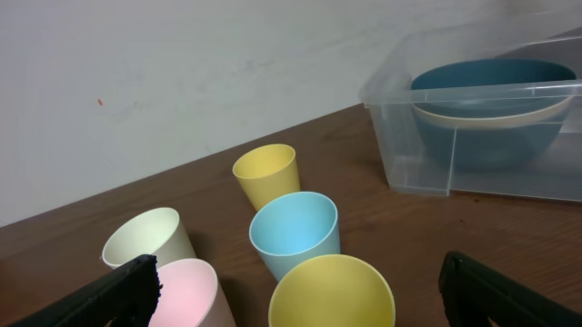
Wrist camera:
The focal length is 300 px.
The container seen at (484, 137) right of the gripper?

Yes

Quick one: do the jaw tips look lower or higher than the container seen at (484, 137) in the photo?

Lower

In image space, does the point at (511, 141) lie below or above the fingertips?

Above

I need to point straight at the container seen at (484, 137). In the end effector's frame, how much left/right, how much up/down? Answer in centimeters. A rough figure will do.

19 centimeters to the right, 3 centimeters down

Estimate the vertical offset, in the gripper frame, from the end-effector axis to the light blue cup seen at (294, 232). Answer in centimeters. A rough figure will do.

13 centimeters down

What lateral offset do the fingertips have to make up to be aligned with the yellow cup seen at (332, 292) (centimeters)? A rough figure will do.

3 centimeters to the right

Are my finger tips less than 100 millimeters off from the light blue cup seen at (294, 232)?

No

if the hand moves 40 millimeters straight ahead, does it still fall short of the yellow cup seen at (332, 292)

Yes

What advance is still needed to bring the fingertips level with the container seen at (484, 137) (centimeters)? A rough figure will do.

Approximately 20 centimeters

